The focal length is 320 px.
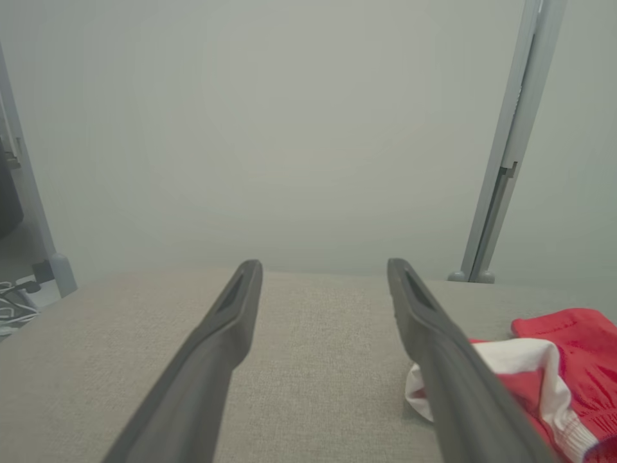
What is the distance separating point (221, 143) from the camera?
65.7 cm

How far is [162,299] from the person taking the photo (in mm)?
390

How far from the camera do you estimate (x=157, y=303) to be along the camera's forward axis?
0.381m

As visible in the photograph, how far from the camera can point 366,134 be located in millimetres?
635

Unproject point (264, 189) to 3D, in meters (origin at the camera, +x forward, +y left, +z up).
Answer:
(0.687, 0.093, 0.089)

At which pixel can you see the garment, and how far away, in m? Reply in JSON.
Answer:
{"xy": [614, 373], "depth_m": 0.226}

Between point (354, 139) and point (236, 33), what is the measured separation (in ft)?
0.934

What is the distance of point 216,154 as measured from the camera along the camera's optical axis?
66.7 centimetres

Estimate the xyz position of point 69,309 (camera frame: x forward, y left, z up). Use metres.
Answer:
(0.387, 0.286, -0.094)

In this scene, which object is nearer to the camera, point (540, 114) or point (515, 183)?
point (540, 114)

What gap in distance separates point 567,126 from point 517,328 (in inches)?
21.03

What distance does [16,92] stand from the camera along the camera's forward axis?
63.6 centimetres

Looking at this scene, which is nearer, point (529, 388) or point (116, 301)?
point (529, 388)

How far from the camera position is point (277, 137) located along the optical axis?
648 mm

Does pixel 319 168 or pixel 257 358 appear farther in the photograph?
pixel 319 168

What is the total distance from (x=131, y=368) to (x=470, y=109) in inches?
26.58

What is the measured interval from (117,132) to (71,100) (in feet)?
0.325

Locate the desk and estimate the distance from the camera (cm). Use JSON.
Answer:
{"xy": [317, 359], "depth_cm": 28.5}

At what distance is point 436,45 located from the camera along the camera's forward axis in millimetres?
571
